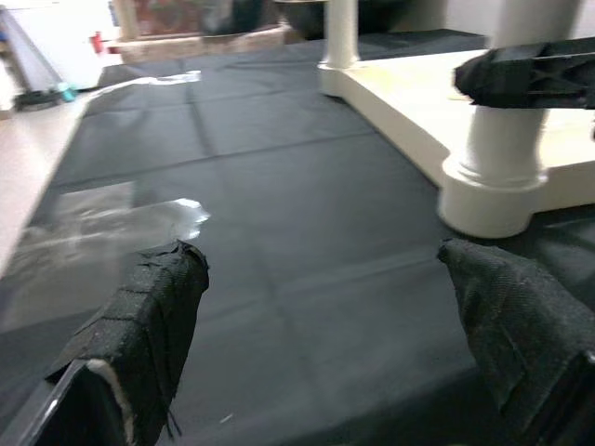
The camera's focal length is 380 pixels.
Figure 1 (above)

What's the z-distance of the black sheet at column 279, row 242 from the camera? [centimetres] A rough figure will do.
24 centimeters
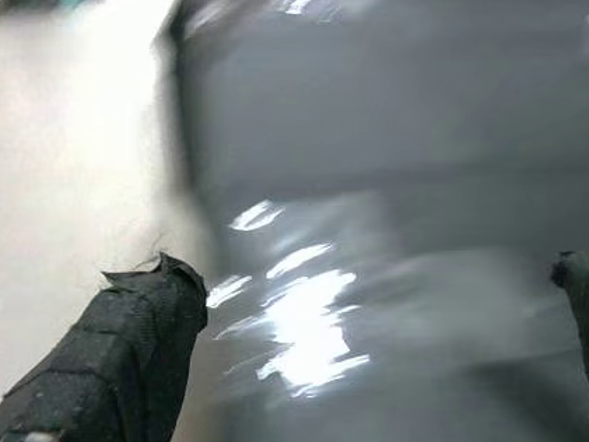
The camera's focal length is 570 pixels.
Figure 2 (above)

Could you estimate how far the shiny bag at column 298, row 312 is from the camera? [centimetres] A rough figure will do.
22 centimeters
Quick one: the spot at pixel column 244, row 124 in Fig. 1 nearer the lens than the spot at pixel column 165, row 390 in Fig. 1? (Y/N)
N
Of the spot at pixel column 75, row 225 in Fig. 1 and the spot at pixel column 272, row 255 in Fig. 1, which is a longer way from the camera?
the spot at pixel column 75, row 225 in Fig. 1
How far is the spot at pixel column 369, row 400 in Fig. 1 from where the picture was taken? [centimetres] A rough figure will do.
15 centimeters
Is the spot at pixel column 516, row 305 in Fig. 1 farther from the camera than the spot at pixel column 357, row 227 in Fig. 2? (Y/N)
N
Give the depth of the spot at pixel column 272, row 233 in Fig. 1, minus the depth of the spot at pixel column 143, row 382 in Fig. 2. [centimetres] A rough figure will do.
17 centimeters
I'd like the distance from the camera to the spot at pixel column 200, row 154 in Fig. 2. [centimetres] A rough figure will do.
33 centimeters
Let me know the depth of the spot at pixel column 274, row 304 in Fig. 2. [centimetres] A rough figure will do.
23 centimeters
